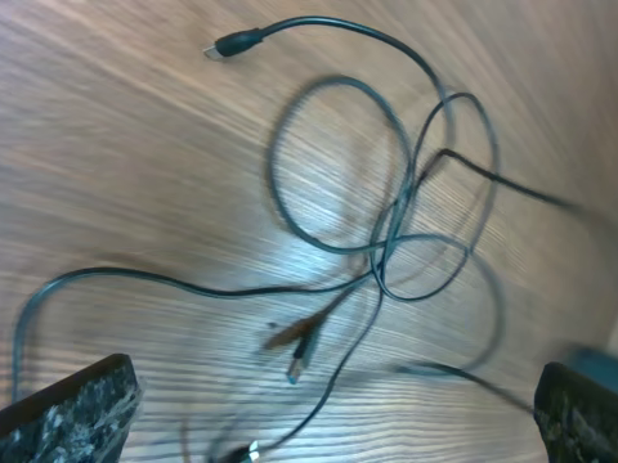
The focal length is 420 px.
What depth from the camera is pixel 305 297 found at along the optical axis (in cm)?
27.3

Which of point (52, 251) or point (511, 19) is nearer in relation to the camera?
point (52, 251)

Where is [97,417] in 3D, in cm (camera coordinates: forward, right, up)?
(8.4, -4.1, -3.6)

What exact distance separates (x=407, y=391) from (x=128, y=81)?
0.326 metres

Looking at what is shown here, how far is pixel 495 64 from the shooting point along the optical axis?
329mm

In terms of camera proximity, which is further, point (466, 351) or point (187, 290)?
point (466, 351)

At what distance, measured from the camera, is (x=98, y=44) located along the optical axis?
0.175m

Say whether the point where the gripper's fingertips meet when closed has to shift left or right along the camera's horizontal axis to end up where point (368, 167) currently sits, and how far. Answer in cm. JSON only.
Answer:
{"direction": "right", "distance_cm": 3.3}

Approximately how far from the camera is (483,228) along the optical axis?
377 millimetres

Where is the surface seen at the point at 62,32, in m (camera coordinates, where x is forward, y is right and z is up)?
(0.168, -0.095, 0.077)

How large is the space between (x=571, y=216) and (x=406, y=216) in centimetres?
30.7

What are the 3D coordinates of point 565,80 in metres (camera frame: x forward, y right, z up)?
(0.401, 0.260, 0.153)

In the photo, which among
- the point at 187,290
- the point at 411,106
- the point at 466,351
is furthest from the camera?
the point at 466,351

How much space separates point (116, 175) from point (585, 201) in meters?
0.536

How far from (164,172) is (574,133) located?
0.442 meters

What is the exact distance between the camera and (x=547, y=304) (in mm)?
511

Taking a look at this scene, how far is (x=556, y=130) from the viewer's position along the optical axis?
1.363 ft

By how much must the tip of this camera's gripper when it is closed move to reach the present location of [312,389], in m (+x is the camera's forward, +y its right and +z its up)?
(0.202, -0.004, -0.078)

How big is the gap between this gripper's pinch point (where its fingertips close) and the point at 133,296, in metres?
0.147

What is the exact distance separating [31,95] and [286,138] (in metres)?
0.116

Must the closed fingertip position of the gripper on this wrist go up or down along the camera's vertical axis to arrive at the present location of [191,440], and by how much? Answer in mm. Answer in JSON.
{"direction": "down", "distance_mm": 89}

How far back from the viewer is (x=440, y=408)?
16.29 inches

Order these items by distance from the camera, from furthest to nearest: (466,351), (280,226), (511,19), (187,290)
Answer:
(466,351), (511,19), (280,226), (187,290)

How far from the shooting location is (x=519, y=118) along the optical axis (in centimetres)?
36.9

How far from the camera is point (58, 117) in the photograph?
17.4 cm

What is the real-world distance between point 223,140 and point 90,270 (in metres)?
0.086
